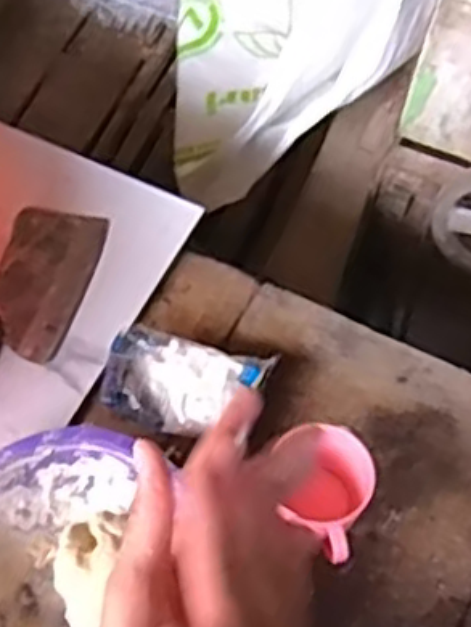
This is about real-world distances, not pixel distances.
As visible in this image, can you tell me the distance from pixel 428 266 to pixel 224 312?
19.36 inches

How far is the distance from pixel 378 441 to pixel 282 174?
59.4 cm

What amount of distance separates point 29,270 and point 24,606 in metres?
0.28

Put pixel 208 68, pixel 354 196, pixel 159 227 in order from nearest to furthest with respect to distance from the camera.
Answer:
pixel 159 227 < pixel 354 196 < pixel 208 68

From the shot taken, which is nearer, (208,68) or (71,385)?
(71,385)

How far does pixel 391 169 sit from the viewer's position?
111.0 cm

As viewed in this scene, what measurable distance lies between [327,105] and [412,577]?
0.61 metres

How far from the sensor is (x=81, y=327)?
2.539ft

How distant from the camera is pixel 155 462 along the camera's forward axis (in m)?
0.37

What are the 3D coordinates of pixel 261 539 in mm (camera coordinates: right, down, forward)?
(11, 97, 393)

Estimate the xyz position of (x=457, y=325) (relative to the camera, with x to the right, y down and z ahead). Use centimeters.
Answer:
(29.4, 1.8, 125.6)

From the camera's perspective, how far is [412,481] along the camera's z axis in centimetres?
73.2

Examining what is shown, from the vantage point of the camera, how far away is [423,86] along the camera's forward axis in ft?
3.38

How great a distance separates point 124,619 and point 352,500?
1.071ft

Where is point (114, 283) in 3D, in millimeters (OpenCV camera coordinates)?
(-103, -25, 793)

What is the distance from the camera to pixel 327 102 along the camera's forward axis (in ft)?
3.64

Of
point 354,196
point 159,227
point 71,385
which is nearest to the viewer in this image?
point 71,385

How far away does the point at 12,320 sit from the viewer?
76.5 centimetres

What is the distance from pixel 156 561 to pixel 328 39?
86.7 cm

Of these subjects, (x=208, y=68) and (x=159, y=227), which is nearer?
(x=159, y=227)

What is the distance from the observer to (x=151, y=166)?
4.518 feet

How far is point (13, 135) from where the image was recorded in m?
0.88
